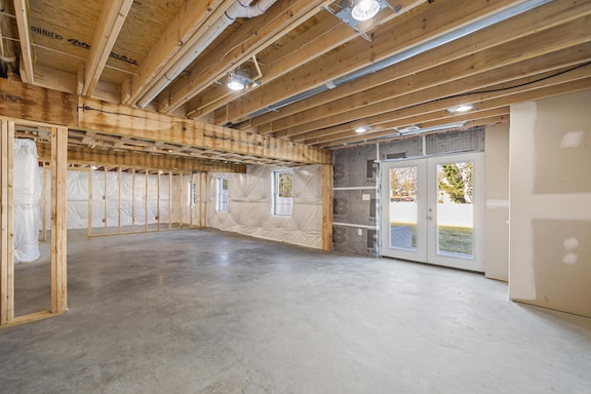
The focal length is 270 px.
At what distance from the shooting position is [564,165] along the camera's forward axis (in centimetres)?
295

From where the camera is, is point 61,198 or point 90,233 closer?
point 61,198

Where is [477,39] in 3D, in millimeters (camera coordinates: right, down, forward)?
(1331, -1147, 2034)

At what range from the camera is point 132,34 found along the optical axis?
217 centimetres

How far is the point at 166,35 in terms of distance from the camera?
2.06m

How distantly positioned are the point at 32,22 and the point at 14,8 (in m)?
0.40

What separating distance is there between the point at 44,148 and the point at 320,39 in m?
7.42

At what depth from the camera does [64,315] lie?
108 inches

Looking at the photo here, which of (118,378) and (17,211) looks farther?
(17,211)

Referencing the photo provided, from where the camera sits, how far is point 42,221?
25.6 feet

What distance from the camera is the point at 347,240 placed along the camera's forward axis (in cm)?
592

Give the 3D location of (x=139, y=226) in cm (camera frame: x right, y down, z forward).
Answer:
(-589, 112, 1030)

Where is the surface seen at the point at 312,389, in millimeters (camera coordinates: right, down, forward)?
(107, 1209, 1689)

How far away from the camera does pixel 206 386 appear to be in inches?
67.6

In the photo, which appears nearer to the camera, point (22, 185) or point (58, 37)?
point (58, 37)

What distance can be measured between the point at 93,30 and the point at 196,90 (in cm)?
84

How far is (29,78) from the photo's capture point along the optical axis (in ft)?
8.13

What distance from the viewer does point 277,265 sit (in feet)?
15.7

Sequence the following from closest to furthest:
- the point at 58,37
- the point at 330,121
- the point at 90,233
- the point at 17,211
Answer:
the point at 58,37 < the point at 330,121 < the point at 17,211 < the point at 90,233

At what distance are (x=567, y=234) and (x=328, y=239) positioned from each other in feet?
12.8

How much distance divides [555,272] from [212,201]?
29.4 feet

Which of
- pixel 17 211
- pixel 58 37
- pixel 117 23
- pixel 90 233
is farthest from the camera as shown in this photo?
pixel 90 233

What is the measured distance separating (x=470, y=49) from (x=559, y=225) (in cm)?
229
